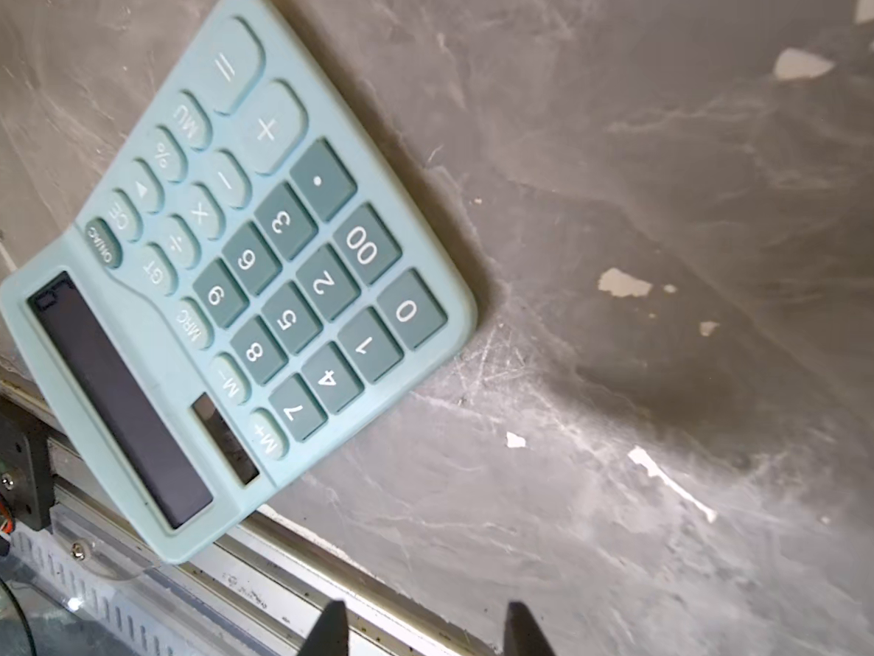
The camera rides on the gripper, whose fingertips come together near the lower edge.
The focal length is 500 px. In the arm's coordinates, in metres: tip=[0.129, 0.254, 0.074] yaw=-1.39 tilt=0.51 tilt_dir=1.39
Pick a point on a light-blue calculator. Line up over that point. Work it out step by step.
Light-blue calculator: at (247, 295)
Going straight down, the gripper lands at: (523, 456)
Gap right in the image: about -0.088 m
Gap up in the image: about 0.042 m
Image right, in the arm's axes = (cos(yaw), sin(yaw)) = (cos(-1.39), sin(-1.39)) = (0.180, -0.984)
Image up, in the arm's axes = (-sin(yaw), cos(yaw)) = (0.984, 0.180)
Move = gap right * image right + gap up * image up = -0.088 * (0.180, -0.984) + 0.042 * (0.984, 0.180) = (0.025, 0.094) m
Goal = tip + move = (0.129, 0.254) + (0.025, 0.094) = (0.154, 0.348) m
Distance to move = sqrt(0.025^2 + 0.094^2) = 0.097 m
Lined up before moving (within 0.02 m)? 0.097 >= 0.02, so no
